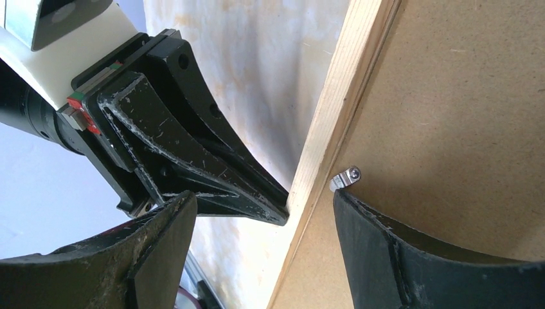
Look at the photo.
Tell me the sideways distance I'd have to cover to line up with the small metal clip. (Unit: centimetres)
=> 4.1 to the right
